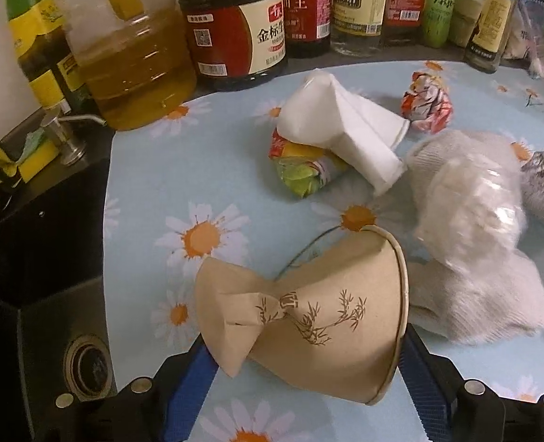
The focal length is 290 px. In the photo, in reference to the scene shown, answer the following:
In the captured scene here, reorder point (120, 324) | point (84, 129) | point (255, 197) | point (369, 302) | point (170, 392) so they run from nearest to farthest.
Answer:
point (170, 392) → point (369, 302) → point (120, 324) → point (255, 197) → point (84, 129)

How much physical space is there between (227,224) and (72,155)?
219mm

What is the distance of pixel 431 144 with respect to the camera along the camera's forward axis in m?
0.138

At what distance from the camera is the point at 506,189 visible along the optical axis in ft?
0.317

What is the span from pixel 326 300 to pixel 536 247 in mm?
201

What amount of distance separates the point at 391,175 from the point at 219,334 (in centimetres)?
12.2

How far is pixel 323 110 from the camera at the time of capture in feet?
0.528

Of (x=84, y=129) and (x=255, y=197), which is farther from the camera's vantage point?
(x=84, y=129)

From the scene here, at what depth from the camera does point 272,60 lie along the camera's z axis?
0.869ft

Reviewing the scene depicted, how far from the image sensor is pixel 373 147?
0.153m

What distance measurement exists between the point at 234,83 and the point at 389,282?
9.89 inches

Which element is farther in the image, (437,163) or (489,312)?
(437,163)

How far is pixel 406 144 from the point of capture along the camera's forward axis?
8.66 inches

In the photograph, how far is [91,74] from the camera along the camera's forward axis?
21.1 centimetres

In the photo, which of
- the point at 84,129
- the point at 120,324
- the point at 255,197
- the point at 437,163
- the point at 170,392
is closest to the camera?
the point at 170,392

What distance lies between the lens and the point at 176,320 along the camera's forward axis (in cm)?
16.7

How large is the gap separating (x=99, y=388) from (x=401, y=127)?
500 millimetres

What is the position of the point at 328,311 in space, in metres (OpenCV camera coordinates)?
(0.018, 0.029, 0.089)

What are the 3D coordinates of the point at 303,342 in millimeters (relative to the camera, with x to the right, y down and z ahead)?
(10, 42, 94)

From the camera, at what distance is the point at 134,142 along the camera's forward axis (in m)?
0.258

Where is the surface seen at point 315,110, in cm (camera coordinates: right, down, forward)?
(2.4, -6.7, 16.5)

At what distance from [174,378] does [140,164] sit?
213 millimetres

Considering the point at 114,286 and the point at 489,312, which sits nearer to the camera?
the point at 489,312
